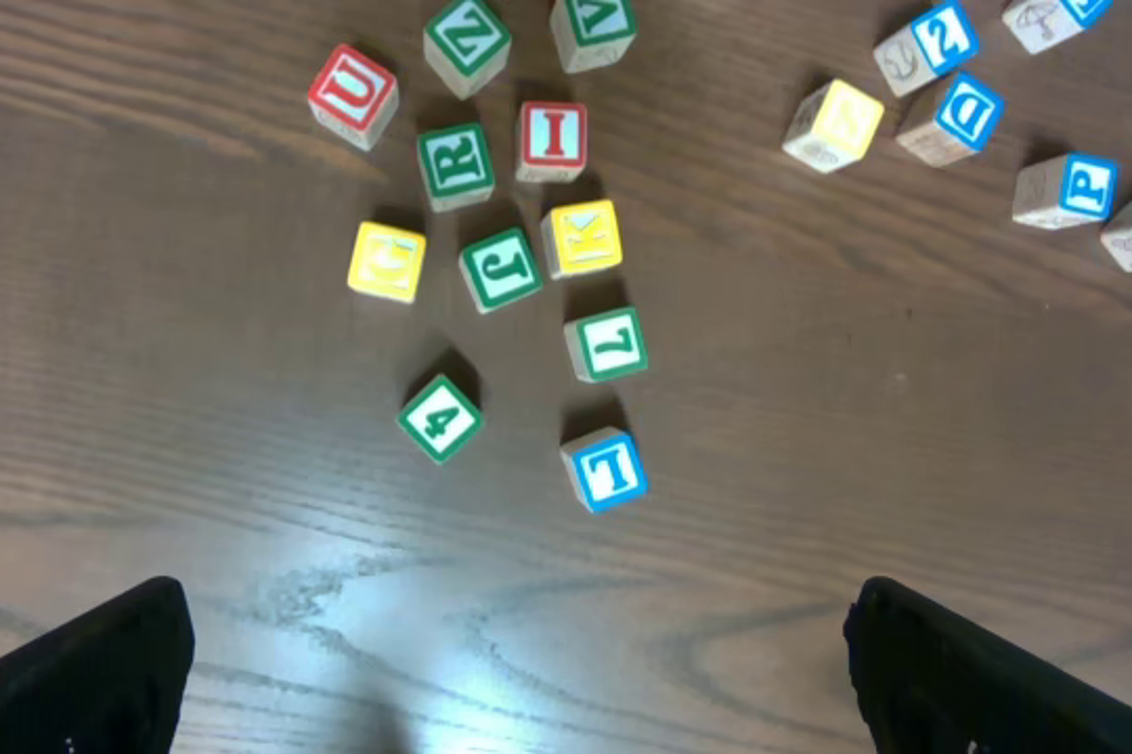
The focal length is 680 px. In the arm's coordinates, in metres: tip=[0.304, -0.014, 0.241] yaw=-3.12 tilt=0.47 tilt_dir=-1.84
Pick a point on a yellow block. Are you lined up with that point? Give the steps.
Yellow block: pixel (386, 258)
Spot straight below the gripper: (442, 446)
Gap right in the picture ≈ -0.026 m
Gap up in the picture ≈ 0.085 m
Picture right, in the arm's axes = (cos(yaw), sin(yaw)) = (cos(-3.12), sin(-3.12)) = (-1.000, -0.022)
Picture up, in the arm's axes = (-sin(yaw), cos(yaw)) = (0.022, -1.000)
Move = gap right × picture right + gap up × picture up = -0.026 × (-1.000, -0.022) + 0.085 × (0.022, -1.000) = (0.028, -0.084) m
New position = tip + move = (0.304, -0.014) + (0.028, -0.084) = (0.332, -0.098) m
Distance to move = √(0.028² + (-0.084)²) = 0.089 m
Lined up (within 0.02 m)? 0.089 ≥ 0.02, so no
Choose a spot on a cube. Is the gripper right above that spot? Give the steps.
Cube: pixel (604, 468)
Spot straight below the gripper: (442, 446)
Gap right in the picture ≈ 0.076 m
Gap up in the picture ≈ -0.010 m
Picture right, in the arm's axes = (cos(yaw), sin(yaw)) = (cos(-3.12), sin(-3.12)) = (-1.000, -0.022)
Picture up, in the arm's axes = (-sin(yaw), cos(yaw)) = (0.022, -1.000)
Move = gap right × picture right + gap up × picture up = 0.076 × (-1.000, -0.022) + (-0.010) × (0.022, -1.000) = (-0.076, 0.008) m
New position = tip + move = (0.304, -0.014) + (-0.076, 0.008) = (0.228, -0.006) m
Distance to move = √((-0.076)² + 0.008²) = 0.076 m
Lined up (within 0.02 m)? 0.076 ≥ 0.02, so no
